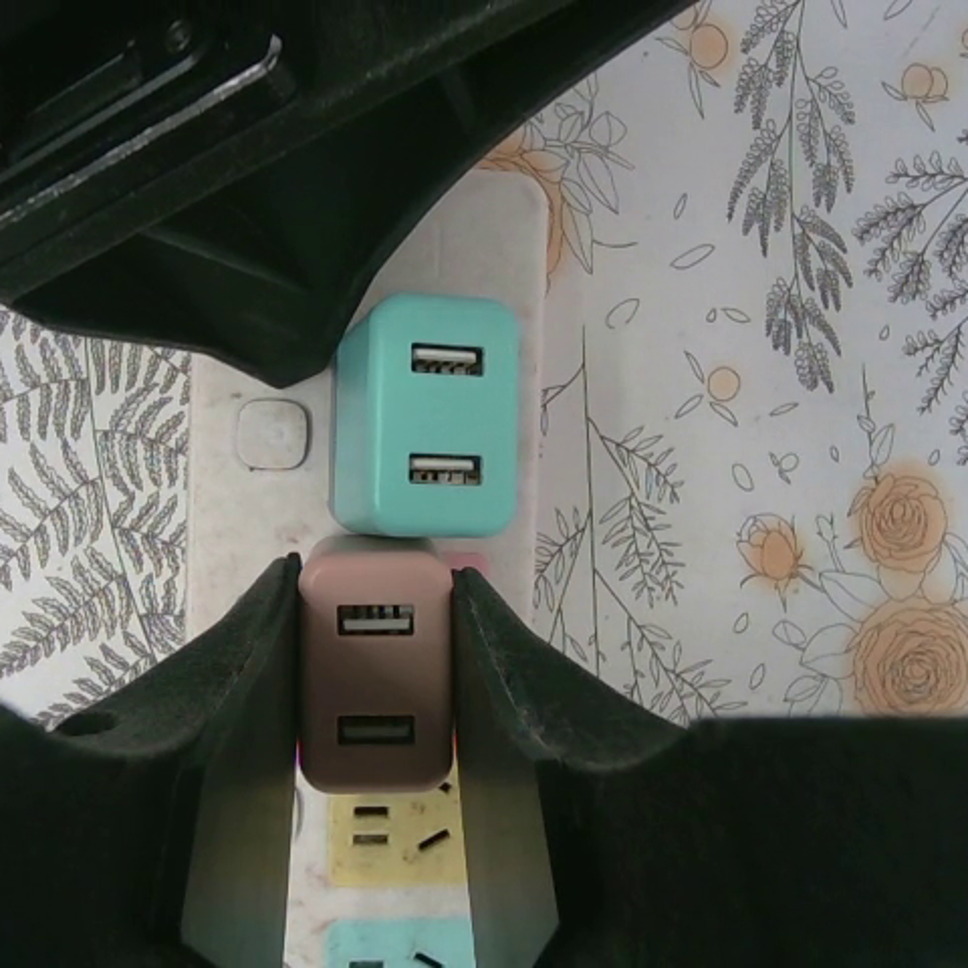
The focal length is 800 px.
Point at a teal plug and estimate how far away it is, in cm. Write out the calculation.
Location: (428, 368)
Edge pixels: (423, 535), (430, 297)
Apparent span = √((430 - 423)² + (535 - 297)²) = 238 px
Physical span ≈ 3.9 cm
Distance = focal length × physical span / apparent span = 800 × 3.9 / 238 = 13.1 cm
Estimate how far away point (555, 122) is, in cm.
20.6
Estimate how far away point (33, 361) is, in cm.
19.6
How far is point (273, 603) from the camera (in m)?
0.118
